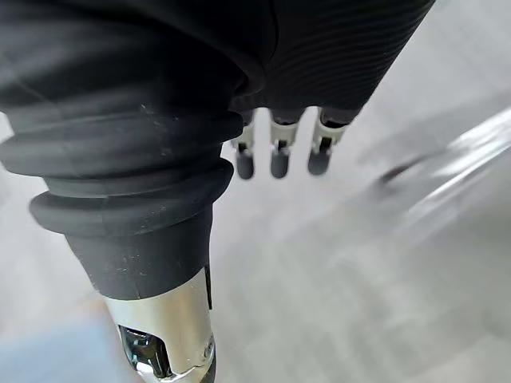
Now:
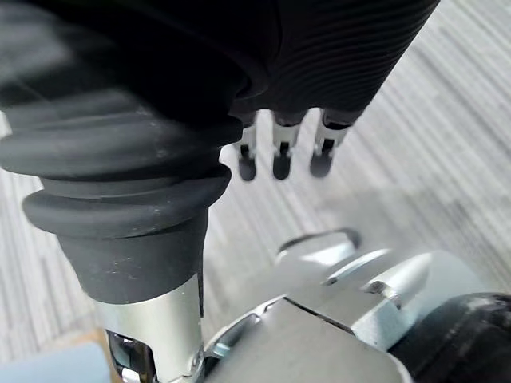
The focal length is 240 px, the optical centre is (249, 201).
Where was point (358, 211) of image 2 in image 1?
[332, 201]
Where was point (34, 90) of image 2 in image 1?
on the gripper
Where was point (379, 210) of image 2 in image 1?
[352, 201]
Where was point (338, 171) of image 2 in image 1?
hidden
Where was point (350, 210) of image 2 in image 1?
[325, 200]
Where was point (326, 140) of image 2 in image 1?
on the gripper
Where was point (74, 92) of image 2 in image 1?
on the gripper
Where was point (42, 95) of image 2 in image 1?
on the gripper
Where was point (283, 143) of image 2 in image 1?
on the gripper
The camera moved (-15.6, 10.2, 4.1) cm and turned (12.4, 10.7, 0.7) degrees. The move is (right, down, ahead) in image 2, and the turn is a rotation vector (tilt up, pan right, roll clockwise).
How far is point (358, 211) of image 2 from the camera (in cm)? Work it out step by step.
In image 1: (332, 201)
Lens distortion: small
Corrected for the turn = (332, 201) rotated by (-12.4, -10.7, -0.7) degrees = (286, 252)
Shift in x = 286 - 358 = -72 px
Pixels from centre = 286 - 249 = 37 px
Depth = (focal length * move right - pixels from centre * move ahead) / shift = (240 * (-15.6) - 37 * 4.1) / (-72) = (-3744 - 151.7) / (-72) = -3895.7 / (-72) = 54.1 cm
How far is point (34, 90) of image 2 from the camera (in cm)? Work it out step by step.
In image 1: it moves with the camera, so can't triangulate
Estimated depth: about 4.4 cm
